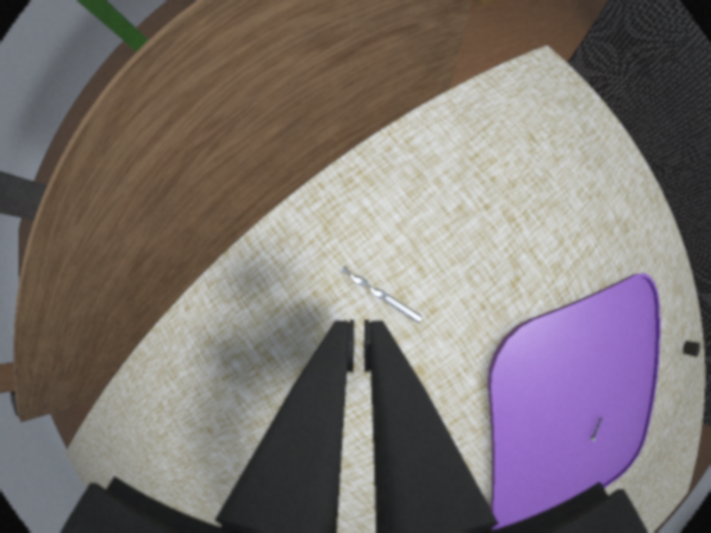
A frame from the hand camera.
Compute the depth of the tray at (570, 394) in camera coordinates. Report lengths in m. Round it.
about 0.16 meters
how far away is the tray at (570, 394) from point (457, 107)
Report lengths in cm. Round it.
about 29 centimeters
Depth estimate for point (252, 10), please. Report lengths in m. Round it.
about 0.14 meters
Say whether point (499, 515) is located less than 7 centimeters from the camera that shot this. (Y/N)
N
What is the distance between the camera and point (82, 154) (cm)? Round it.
about 13 centimeters
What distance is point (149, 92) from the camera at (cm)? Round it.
about 14 centimeters
